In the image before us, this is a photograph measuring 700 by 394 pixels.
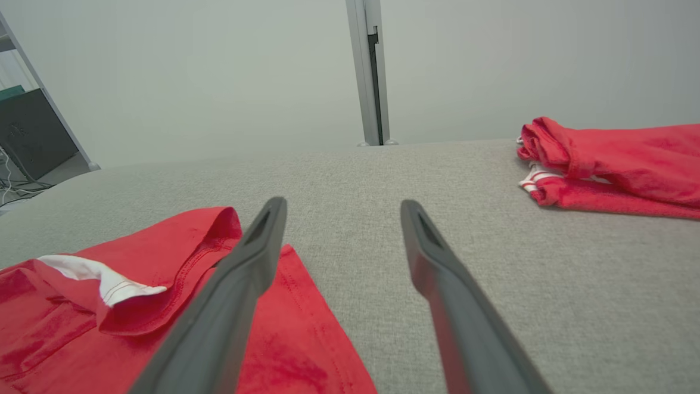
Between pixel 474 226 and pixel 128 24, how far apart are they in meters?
0.899

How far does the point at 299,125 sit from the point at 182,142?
0.382 m

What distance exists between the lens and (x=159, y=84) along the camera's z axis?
760 mm

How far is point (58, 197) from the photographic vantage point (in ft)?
1.507

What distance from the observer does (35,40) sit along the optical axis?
74.6 cm

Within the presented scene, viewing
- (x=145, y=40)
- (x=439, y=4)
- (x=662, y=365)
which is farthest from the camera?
(x=145, y=40)

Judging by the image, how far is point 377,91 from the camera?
0.691 m

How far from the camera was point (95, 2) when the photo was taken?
66.3 cm

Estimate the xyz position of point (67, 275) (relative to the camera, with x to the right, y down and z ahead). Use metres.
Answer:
(-0.234, 0.065, 0.231)

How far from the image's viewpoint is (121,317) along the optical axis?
0.625 feet

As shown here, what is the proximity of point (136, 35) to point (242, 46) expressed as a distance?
0.287 meters

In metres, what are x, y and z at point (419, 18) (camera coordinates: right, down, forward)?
(0.139, -0.361, 0.578)

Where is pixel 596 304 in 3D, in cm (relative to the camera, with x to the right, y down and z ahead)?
(15.5, 6.8, 18.1)

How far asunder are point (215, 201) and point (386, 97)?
47.7 centimetres

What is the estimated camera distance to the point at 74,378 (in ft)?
0.607

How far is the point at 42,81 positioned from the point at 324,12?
914 millimetres

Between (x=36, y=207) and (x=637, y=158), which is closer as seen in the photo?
(x=637, y=158)

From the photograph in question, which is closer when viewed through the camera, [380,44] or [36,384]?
[36,384]

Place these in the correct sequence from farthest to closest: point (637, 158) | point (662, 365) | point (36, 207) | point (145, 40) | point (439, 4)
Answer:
1. point (145, 40)
2. point (439, 4)
3. point (36, 207)
4. point (637, 158)
5. point (662, 365)

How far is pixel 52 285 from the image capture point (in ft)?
0.751

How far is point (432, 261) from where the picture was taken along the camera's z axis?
82 mm

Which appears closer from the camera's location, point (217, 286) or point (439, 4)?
point (217, 286)

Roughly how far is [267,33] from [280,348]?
0.670 m
